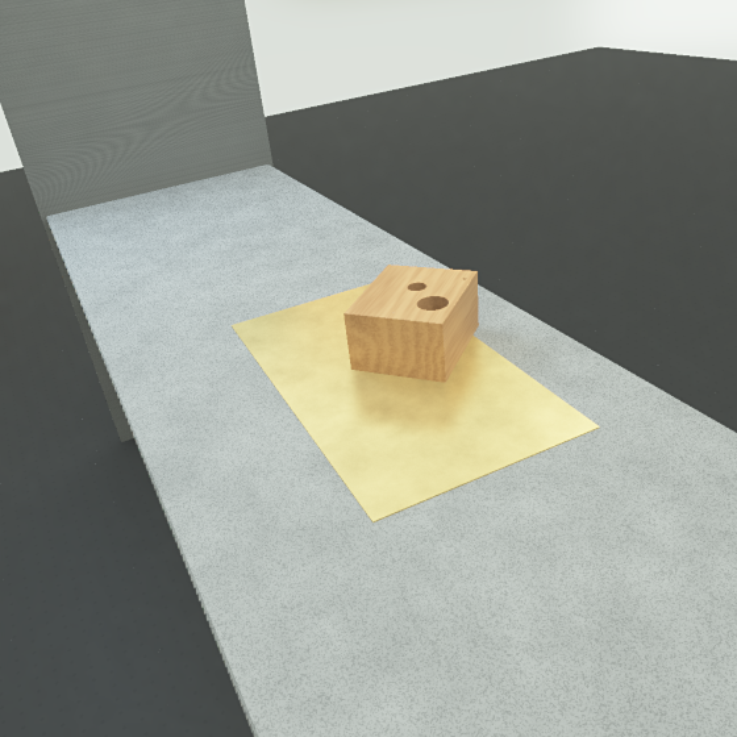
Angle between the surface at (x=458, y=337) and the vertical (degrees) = 0
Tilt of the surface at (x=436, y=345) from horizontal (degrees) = 90
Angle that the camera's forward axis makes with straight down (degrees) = 59
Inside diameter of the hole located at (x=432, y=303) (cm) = 3.7
